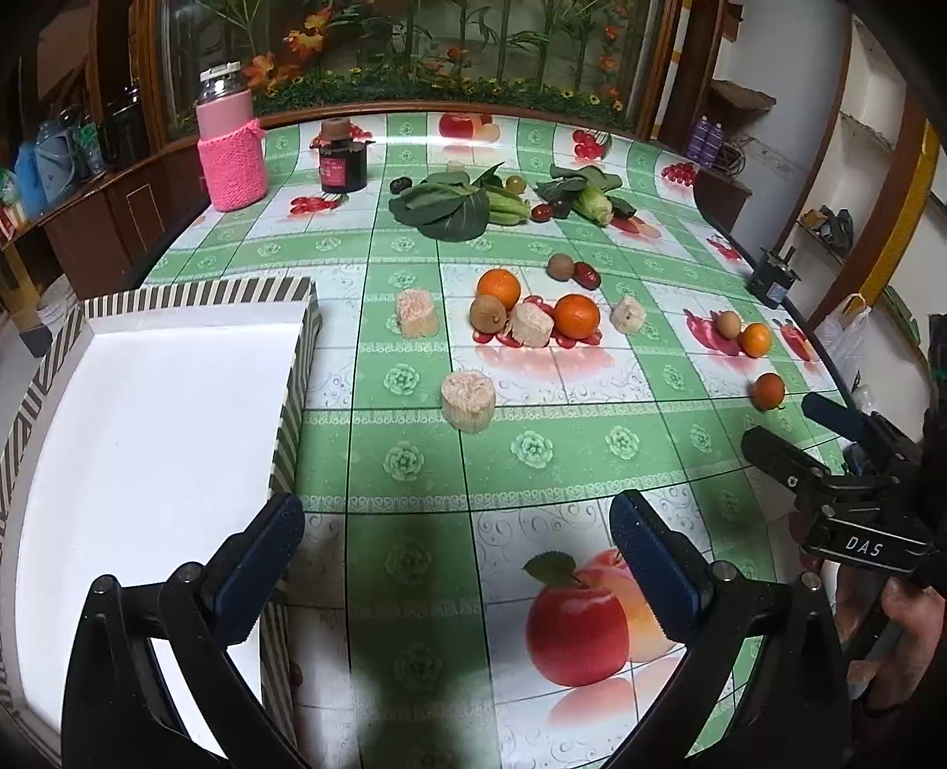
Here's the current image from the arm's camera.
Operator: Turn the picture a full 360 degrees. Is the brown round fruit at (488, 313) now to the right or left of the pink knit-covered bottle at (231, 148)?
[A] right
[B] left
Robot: [A]
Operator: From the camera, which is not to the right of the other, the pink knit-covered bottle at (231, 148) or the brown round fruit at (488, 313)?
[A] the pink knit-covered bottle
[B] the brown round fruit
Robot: [A]
